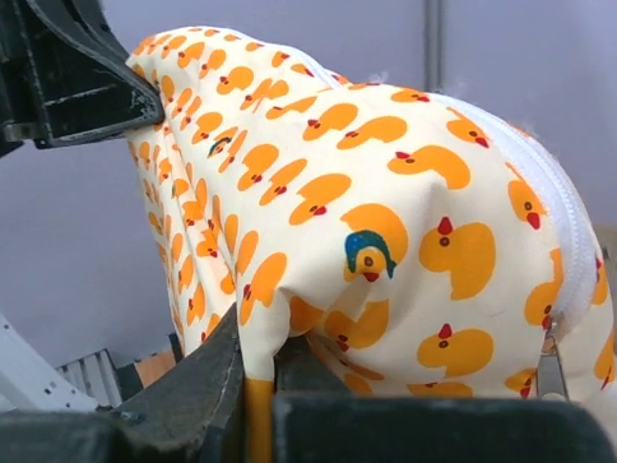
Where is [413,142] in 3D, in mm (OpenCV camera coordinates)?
(21, -18, 114)

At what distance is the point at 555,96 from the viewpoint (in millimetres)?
842

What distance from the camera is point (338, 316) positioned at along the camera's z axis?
4.13 inches

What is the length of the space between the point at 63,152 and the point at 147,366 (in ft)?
1.262

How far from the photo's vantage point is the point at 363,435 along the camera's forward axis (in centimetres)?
3.3

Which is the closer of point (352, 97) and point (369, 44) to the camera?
point (352, 97)

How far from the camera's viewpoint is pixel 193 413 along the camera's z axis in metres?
0.075

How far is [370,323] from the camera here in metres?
0.108

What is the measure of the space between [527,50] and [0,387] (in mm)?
864

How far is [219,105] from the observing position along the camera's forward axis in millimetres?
203

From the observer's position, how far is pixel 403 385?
118 millimetres

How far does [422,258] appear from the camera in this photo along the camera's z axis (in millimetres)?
107

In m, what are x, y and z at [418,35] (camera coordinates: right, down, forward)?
(0.200, -0.356, 1.013)

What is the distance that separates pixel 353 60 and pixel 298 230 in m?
0.918

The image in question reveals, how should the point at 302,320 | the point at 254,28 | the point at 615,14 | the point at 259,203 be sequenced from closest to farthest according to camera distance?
the point at 302,320 < the point at 259,203 < the point at 615,14 < the point at 254,28

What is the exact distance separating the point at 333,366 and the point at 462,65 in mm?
975

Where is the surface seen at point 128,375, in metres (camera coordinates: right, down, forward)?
(-0.315, 0.251, 0.932)

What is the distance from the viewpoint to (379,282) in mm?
102

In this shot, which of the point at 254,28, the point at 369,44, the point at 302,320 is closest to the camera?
the point at 302,320

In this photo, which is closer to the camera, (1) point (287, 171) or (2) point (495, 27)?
(1) point (287, 171)

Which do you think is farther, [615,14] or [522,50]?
[522,50]

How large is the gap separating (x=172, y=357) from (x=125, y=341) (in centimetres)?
11.3
